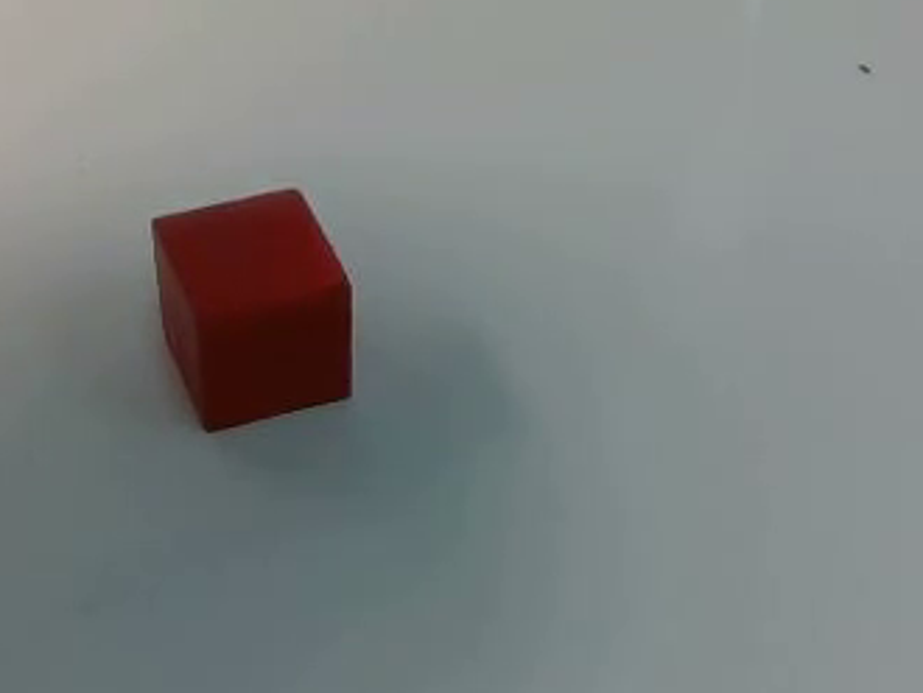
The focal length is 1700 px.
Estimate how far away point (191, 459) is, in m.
0.528
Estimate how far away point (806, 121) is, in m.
0.643
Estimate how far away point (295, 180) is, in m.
0.622
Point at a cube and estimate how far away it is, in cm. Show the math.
Location: (258, 297)
Edge pixels: (231, 203), (282, 412)
Size in pixels = √((282 - 231)² + (412 - 203)²) = 215 px
Physical size ≈ 6.7 cm
Distance from the camera = focal length · physical size / size in pixels = 1700 · 6.7 / 215 = 53.0 cm
